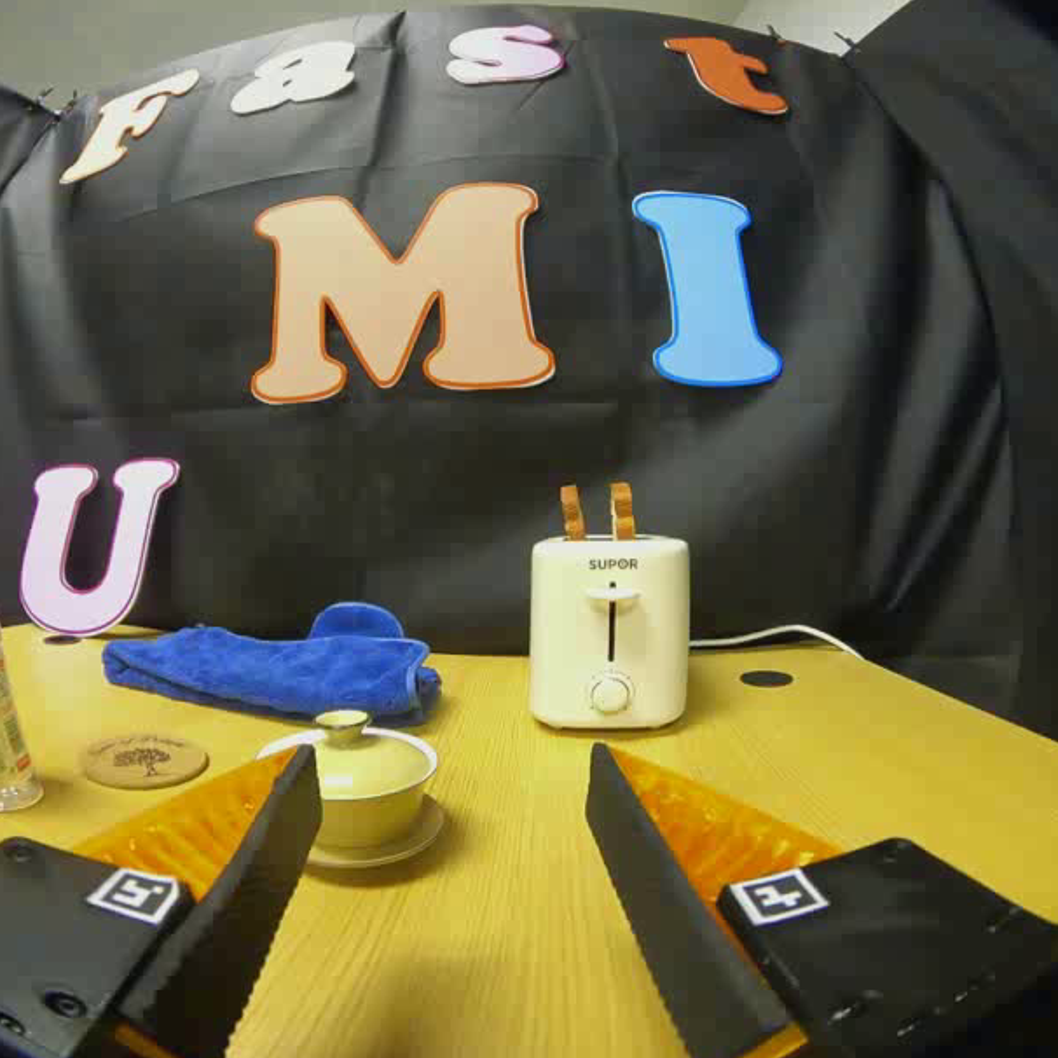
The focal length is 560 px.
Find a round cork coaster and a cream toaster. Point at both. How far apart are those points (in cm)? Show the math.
Round cork coaster: pixel (145, 760), depth ≈ 31.4 cm
Cream toaster: pixel (608, 632), depth ≈ 40.6 cm
Difference in the image plane ≈ 34.5 cm
Depth difference = 40.6 - 31.4 = 9.2 cm
Straight-line distance = √(difference in the image plane² + depth difference²) = √(34.5² + 9.2²) = 35.7 cm
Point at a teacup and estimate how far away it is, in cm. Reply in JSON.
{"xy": [365, 781], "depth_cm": 22.1}
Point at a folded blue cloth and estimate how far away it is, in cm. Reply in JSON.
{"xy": [273, 667], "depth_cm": 49.0}
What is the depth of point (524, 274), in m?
0.646
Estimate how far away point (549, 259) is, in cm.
64.3
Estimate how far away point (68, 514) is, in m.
0.714
